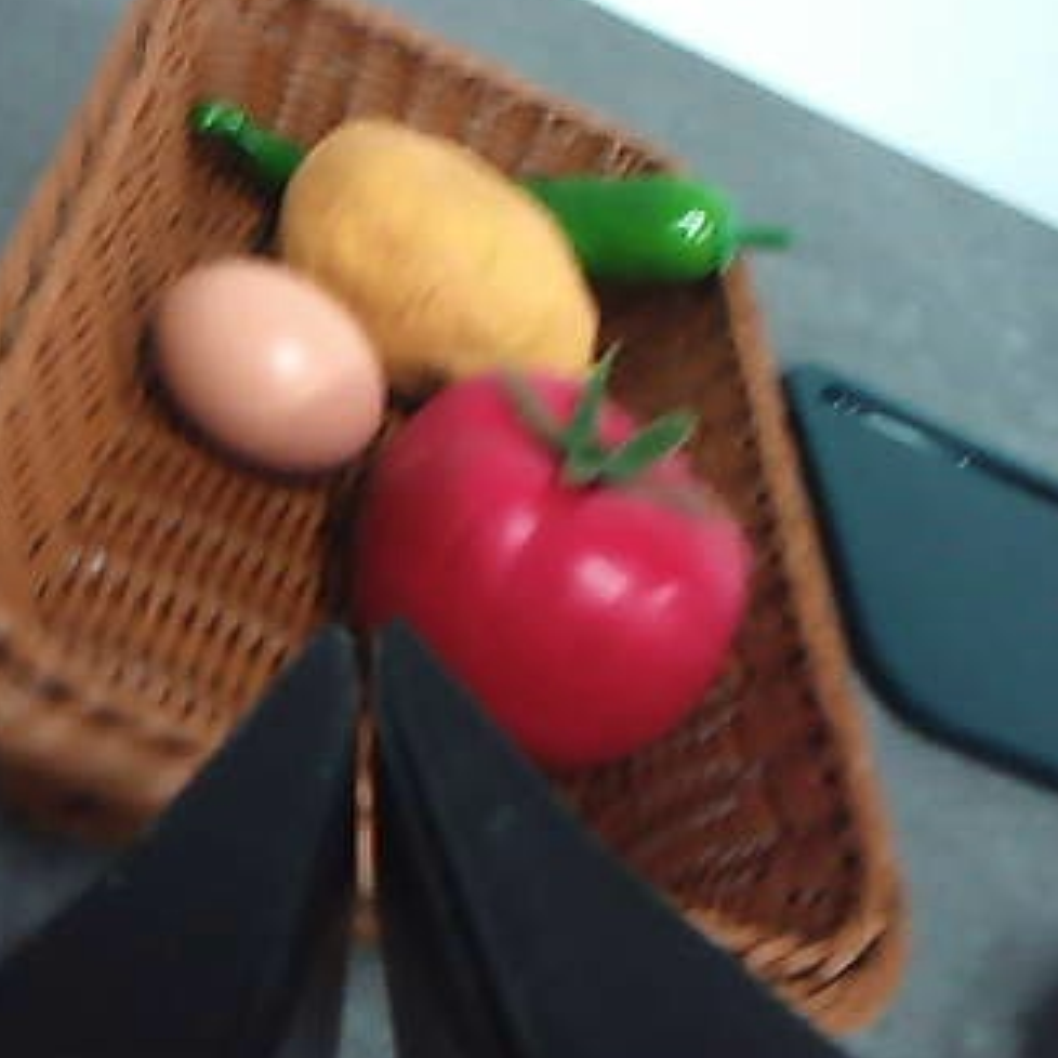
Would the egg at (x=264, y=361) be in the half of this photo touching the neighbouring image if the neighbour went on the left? yes
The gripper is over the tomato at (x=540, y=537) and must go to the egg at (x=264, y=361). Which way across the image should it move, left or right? left
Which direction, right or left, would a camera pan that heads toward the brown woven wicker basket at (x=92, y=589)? left
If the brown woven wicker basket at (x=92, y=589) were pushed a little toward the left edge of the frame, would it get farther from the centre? yes
